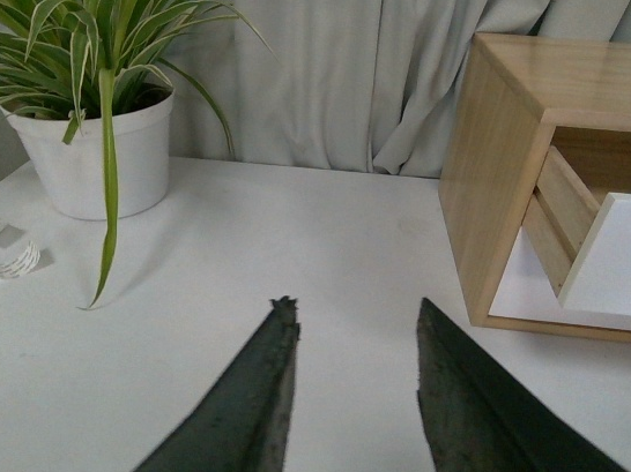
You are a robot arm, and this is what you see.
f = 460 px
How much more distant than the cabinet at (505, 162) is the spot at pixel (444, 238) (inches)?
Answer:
6.8 inches
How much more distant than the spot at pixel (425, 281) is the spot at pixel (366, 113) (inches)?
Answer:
4.8 inches
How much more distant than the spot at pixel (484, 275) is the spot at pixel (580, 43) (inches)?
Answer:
4.0 inches
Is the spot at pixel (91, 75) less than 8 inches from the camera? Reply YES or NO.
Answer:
NO
